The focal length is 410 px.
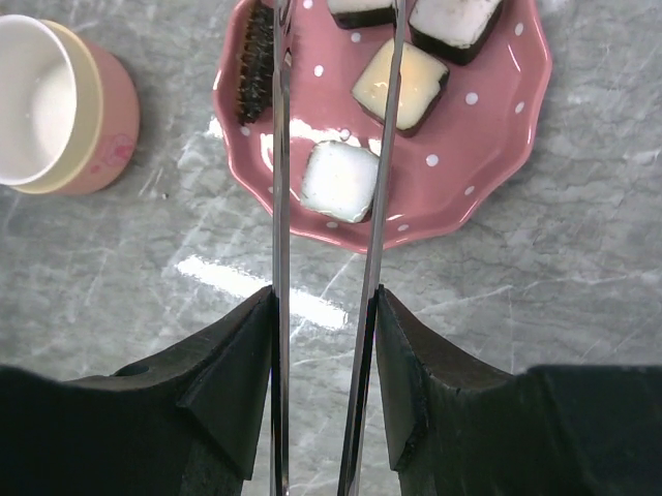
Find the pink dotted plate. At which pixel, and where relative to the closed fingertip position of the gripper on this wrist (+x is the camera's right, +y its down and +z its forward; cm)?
(486,135), offset (9.0, -8.1, 8.2)

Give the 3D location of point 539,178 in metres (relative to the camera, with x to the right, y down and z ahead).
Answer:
(0.116, -0.039, 0.234)

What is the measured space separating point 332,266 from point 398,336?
0.174 m

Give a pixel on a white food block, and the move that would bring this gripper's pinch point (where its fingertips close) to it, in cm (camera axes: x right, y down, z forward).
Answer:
(340, 181), offset (0.6, -5.4, 7.9)

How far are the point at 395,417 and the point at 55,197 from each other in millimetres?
350

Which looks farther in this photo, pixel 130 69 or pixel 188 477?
pixel 130 69

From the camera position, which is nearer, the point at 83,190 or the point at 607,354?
the point at 607,354

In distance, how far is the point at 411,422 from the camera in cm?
6.9

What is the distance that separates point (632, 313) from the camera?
0.224 metres

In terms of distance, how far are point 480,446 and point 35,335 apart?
406 mm

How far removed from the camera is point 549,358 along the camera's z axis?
23.7 centimetres

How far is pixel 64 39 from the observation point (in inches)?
9.94

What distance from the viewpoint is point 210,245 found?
0.959 feet

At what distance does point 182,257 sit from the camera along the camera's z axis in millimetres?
299

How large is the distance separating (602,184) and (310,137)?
0.172 metres

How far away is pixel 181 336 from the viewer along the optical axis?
303 mm

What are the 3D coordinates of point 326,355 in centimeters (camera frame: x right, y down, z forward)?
(-0.8, 7.4, 27.3)

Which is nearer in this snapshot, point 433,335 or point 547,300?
point 433,335

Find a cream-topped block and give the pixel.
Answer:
[418,91]

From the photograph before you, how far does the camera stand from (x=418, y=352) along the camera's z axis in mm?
85
